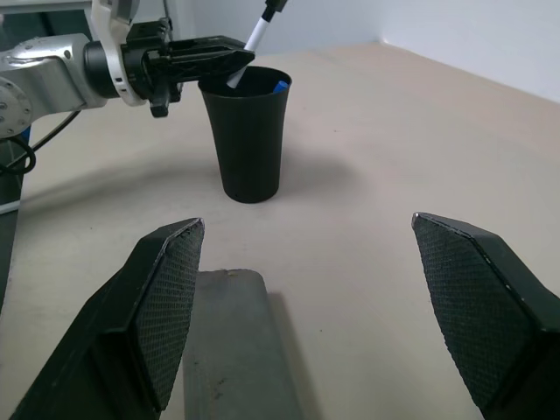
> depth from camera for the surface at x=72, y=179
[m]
0.381 meters
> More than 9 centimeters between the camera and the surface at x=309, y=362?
yes
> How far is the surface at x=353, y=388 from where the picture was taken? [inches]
7.8 inches
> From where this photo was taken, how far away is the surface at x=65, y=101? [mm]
291 millimeters
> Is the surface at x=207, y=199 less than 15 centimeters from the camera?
no
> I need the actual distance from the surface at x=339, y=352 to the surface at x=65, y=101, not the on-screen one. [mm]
294 millimeters
